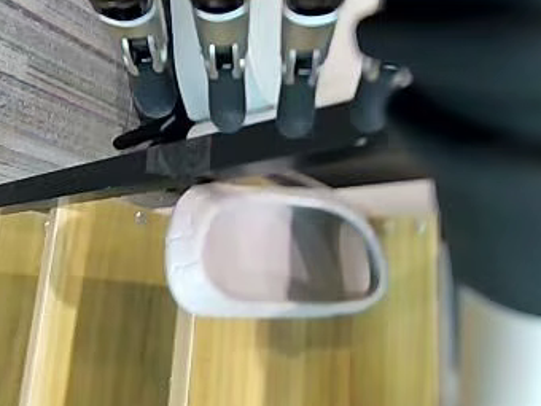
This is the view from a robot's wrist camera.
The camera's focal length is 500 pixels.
Please report the distance between the lens and the surface at column 360, row 405. Use a full sentence. Answer: The surface at column 360, row 405 lies at roughly 0.436m from the camera.
At what distance from the camera does the surface at column 96, row 343 appear? Use a full sentence. Answer: In camera coordinates, the surface at column 96, row 343 has a depth of 0.435m.
Quick sanity check: the surface at column 320, row 276 more than 0.81m out from the camera? Return a boolean. Answer: False
I want the one farther from the camera, the surface at column 452, row 255 or the surface at column 256, row 308. Use a full sentence. Answer: Of the surface at column 452, row 255 and the surface at column 256, row 308, the one farther from the camera is the surface at column 256, row 308.
Judging from the image, how far is the surface at column 382, row 132 from the surface at column 320, row 276? Use a full sentence. Answer: The real-world distance between the surface at column 382, row 132 and the surface at column 320, row 276 is approximately 0.163m.
Does the surface at column 382, row 132 lie farther from the camera than the surface at column 229, row 324? Return a boolean. Answer: False
Work out how far the surface at column 256, row 308 is from the surface at column 96, row 343. Use a full sentence. Answer: distance from the surface at column 256, row 308 to the surface at column 96, row 343 is roughly 0.201m
Estimate the distance that separates the surface at column 229, row 324 and the surface at column 452, row 255. Use a full sentence. Answer: Measured in 3D, the distance from the surface at column 229, row 324 to the surface at column 452, row 255 is 0.258m.
